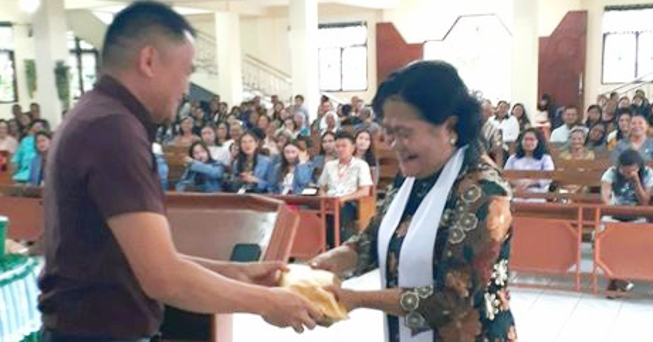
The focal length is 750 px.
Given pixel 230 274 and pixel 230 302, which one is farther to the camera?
pixel 230 274

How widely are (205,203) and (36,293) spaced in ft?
5.29

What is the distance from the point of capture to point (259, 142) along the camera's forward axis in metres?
7.60

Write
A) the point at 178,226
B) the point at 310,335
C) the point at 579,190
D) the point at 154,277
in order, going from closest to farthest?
the point at 154,277 → the point at 178,226 → the point at 310,335 → the point at 579,190

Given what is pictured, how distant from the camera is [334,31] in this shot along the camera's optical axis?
1824 centimetres

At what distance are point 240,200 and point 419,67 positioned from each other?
3.58 ft

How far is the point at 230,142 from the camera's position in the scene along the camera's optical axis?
8468mm

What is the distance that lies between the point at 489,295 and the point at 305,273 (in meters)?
0.47

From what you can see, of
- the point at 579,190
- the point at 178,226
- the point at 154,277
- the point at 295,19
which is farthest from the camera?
the point at 295,19

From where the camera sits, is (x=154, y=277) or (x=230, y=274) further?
(x=230, y=274)

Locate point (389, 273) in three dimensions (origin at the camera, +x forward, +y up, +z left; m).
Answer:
(1.79, -0.24, -0.15)

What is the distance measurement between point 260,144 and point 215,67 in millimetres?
9130

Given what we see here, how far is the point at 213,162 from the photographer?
7.05m

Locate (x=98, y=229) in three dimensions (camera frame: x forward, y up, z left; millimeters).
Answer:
(1489, -115, 449)

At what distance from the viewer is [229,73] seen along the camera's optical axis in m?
14.3

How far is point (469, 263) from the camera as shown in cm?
162

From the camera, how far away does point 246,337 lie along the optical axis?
4.54 metres

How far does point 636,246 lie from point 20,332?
3.80 meters

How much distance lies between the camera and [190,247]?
251 cm

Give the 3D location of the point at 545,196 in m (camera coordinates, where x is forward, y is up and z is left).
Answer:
(5.71, -0.19, -1.66)

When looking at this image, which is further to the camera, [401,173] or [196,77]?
[196,77]

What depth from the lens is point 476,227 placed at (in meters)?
1.62

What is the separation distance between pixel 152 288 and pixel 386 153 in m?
6.71
